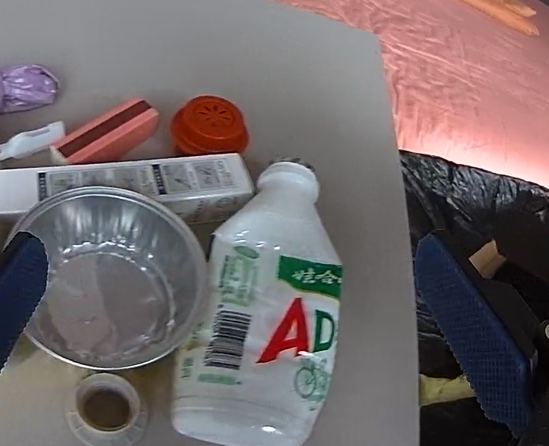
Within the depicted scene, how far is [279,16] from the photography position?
0.397 metres

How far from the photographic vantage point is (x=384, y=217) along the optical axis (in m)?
0.285

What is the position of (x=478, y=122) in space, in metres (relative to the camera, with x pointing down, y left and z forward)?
(-0.212, -0.480, 0.967)

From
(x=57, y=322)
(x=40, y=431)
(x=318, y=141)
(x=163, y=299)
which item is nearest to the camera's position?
(x=40, y=431)

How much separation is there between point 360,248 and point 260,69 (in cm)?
16.3

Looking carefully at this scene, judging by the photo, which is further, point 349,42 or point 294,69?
point 349,42

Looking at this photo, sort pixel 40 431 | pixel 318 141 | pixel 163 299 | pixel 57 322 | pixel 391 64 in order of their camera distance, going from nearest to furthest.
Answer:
pixel 40 431
pixel 57 322
pixel 163 299
pixel 318 141
pixel 391 64

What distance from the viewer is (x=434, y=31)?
46.90 inches

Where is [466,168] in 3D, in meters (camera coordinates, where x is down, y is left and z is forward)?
(-0.055, -0.224, 0.496)

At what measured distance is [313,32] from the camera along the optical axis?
39.6 centimetres

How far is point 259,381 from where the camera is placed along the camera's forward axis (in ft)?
0.531

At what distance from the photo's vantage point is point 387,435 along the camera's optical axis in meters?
0.202

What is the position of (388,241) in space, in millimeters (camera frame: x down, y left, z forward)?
(13, -70, 274)

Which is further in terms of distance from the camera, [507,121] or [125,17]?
[507,121]

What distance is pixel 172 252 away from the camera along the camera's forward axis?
202mm

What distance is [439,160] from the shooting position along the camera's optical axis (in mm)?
499

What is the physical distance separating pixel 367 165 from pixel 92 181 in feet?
0.608

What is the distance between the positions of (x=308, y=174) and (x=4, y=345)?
0.172 metres

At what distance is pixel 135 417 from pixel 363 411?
10.9cm

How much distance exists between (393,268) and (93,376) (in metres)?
0.176

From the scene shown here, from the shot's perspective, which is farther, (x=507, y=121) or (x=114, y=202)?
(x=507, y=121)

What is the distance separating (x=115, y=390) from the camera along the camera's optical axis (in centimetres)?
15.7

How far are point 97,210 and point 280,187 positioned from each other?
88 mm
